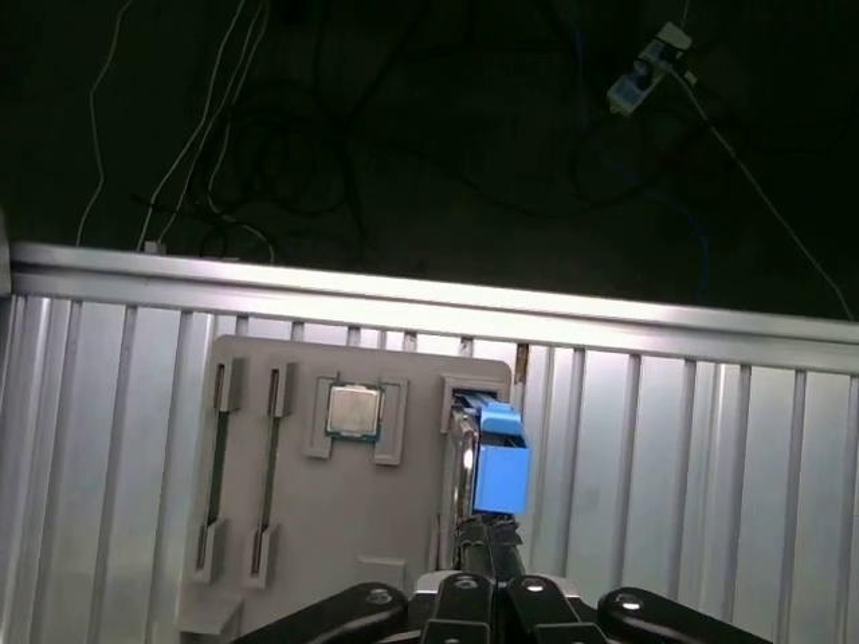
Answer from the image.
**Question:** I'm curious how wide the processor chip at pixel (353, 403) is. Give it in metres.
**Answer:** 0.033 m

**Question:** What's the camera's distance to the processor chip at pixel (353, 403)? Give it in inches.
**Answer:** 13.9 in

